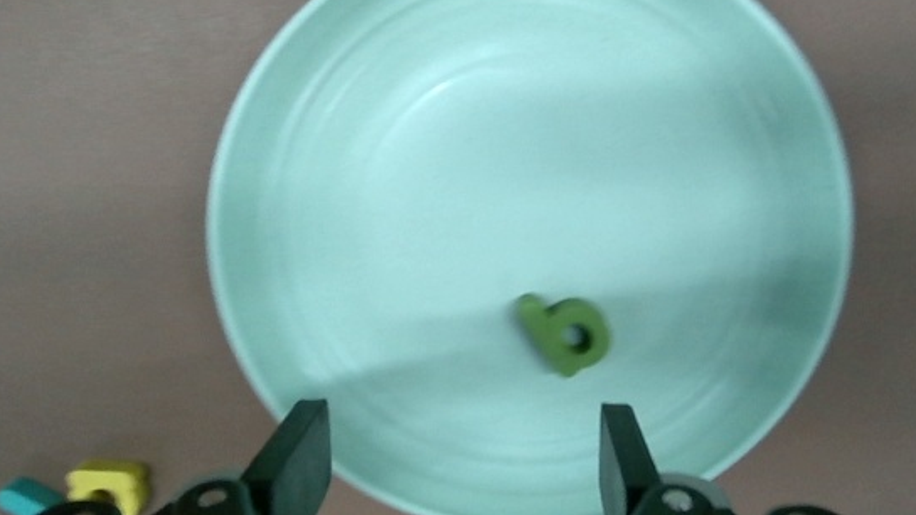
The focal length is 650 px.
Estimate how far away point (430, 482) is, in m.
0.228
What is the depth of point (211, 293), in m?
0.233
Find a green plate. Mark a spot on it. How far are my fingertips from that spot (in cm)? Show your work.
Where the fingertips would meet: at (468, 433), depth ≈ 16.4 cm
Green plate: at (543, 105), depth ≈ 21.3 cm
Forward = object depth − fingertip depth = 21.3 − 16.4 = 4.9 cm
Right of the fingertips ≈ 2.1 cm
Down from the fingertips ≈ -9.0 cm
Straight-line distance = √(forward² + right² + down²) = √(4.9² + 2.1² + (-9.0)²) = 10.5 cm
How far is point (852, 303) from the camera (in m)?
0.232
